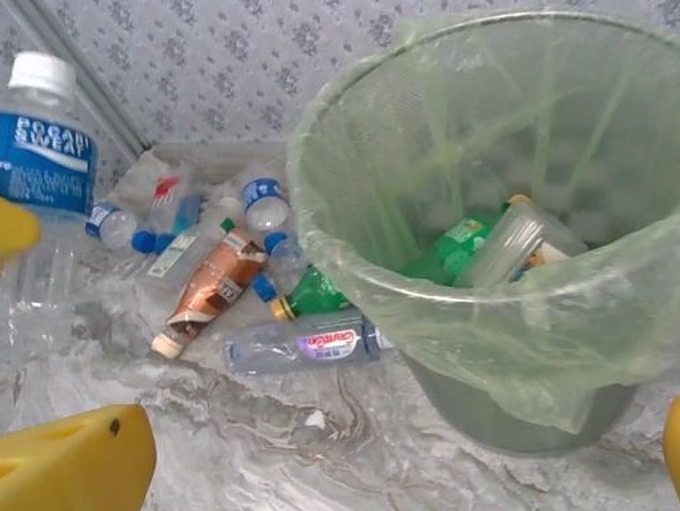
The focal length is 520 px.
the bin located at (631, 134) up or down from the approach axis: down
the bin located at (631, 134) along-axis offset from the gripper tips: 0.31m
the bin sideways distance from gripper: 0.17m to the right
